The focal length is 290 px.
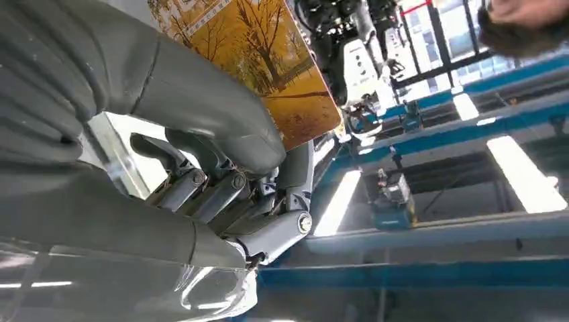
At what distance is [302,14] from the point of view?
5.751 ft

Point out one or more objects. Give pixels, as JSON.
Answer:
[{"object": "card", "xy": [268, 60]}]

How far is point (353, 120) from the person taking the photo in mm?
1989

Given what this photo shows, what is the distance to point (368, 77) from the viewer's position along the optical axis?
1.77 metres

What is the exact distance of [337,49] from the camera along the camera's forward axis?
1.76 meters
